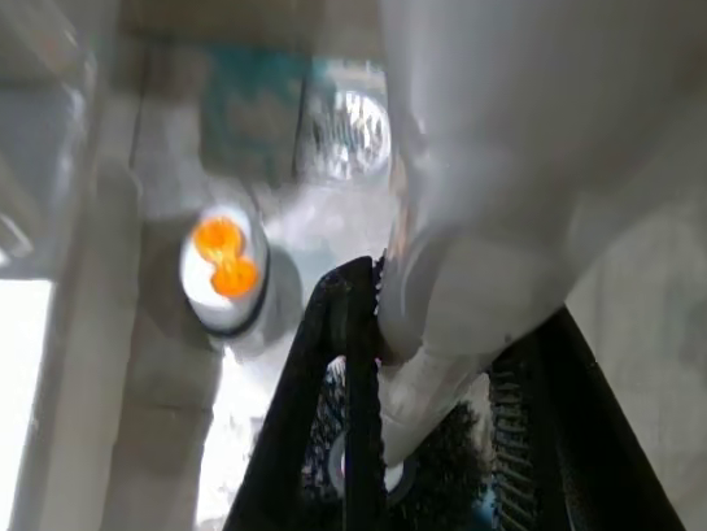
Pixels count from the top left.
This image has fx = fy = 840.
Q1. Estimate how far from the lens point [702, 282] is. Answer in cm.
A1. 82.6 centimetres from the camera.

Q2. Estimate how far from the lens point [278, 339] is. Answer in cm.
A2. 80.1 centimetres from the camera.

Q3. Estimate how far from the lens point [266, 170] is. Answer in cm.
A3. 84.8 centimetres from the camera.

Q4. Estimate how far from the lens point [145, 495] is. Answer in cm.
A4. 76.1 centimetres from the camera.

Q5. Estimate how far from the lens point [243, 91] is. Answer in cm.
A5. 87.0 centimetres from the camera.

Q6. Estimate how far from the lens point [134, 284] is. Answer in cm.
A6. 81.0 centimetres from the camera.

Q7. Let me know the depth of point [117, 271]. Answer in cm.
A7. 77.5 centimetres or so.

